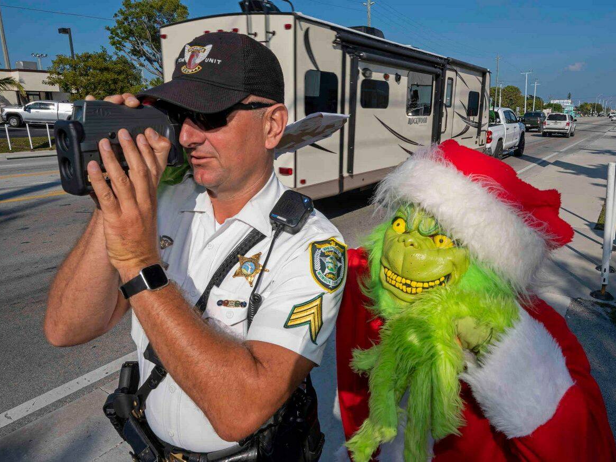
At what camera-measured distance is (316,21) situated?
599 centimetres

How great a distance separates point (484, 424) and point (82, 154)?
1.38m

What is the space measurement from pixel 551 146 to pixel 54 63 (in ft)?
83.9

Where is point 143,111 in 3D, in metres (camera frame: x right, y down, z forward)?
(-0.42, -0.31, 1.10)

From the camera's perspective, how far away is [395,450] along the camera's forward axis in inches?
62.8

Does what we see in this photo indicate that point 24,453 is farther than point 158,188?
Yes

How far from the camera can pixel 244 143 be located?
1.39 metres

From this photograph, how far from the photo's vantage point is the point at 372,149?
7.88 metres

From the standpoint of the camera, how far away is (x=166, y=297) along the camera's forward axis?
1.05m

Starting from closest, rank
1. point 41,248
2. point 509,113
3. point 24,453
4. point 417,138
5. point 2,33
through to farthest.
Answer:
point 24,453
point 41,248
point 417,138
point 509,113
point 2,33

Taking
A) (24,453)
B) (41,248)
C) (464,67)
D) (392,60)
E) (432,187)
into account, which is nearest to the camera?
(432,187)

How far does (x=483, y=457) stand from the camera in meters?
1.33

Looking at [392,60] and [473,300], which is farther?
[392,60]

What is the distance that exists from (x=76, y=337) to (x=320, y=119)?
1.27 m

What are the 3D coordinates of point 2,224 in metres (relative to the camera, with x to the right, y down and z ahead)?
(-4.93, -0.10, 6.91)

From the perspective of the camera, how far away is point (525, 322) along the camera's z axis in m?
1.30

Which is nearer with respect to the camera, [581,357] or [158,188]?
[581,357]

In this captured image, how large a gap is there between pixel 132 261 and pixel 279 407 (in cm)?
54

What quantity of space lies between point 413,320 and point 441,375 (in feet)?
0.63

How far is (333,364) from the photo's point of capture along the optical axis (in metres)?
3.21

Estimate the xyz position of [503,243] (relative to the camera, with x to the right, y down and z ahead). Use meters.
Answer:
(0.65, 0.04, 1.42)

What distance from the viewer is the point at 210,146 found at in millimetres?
1361

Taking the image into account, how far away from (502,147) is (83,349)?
15632 mm
